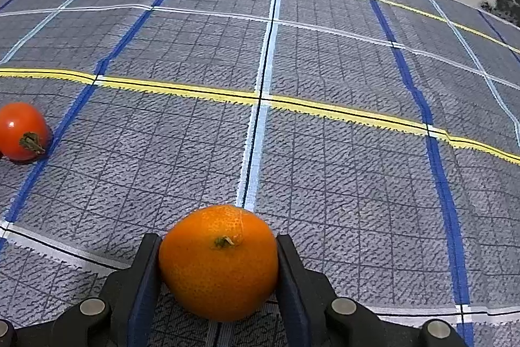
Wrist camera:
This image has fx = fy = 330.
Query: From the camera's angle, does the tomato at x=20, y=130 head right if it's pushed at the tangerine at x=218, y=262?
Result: yes
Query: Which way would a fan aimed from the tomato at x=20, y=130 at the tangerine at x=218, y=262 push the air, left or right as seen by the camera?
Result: right
